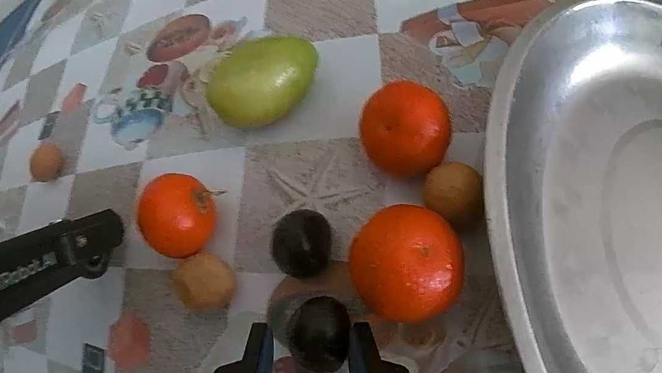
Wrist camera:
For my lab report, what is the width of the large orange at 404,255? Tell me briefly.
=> About 3.8cm, judging by the image.
